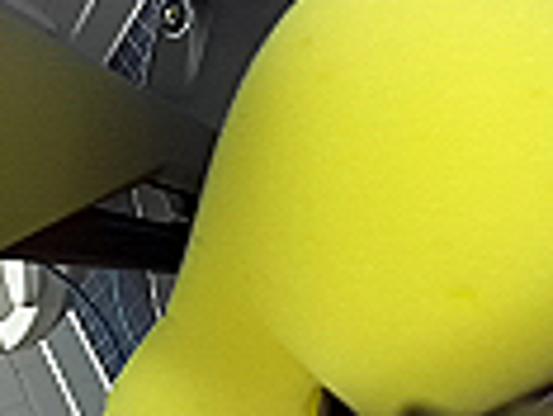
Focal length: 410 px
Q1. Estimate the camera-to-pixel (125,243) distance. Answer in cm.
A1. 18.4

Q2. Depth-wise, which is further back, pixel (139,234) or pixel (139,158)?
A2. pixel (139,234)

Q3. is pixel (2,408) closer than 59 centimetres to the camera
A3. Nope.

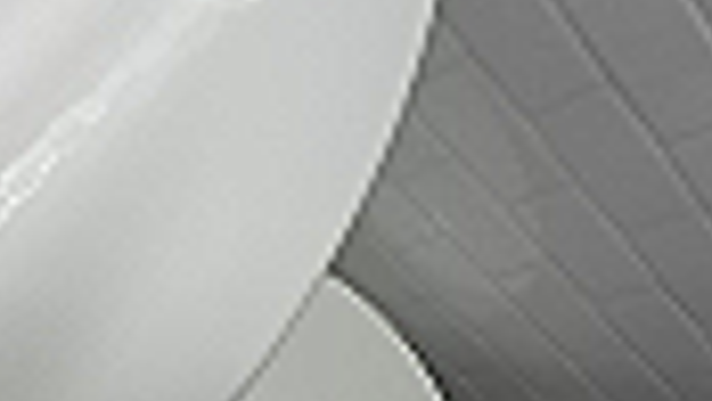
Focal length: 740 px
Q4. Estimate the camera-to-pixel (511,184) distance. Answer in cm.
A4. 66.9

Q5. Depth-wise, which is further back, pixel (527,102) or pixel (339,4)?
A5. pixel (527,102)

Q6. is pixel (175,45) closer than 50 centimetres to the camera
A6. Yep.

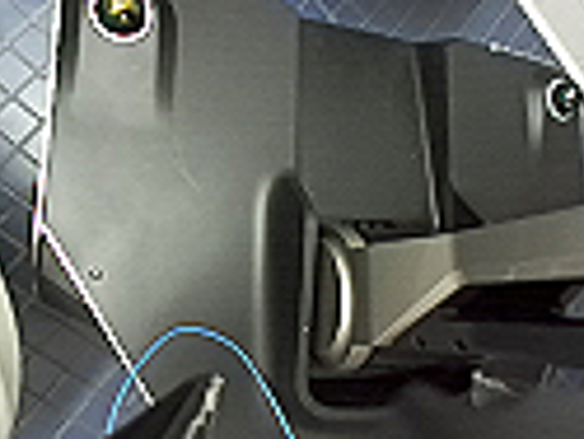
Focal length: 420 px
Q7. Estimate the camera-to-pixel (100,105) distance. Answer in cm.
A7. 35.7

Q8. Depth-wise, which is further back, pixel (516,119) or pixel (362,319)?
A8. pixel (516,119)

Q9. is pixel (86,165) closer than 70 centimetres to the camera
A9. Yep.

